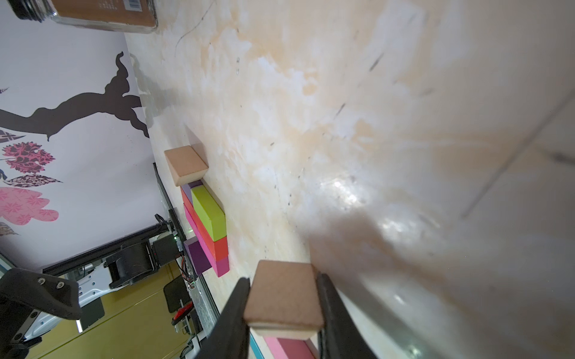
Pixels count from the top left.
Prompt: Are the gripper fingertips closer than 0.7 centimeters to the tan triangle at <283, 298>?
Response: no

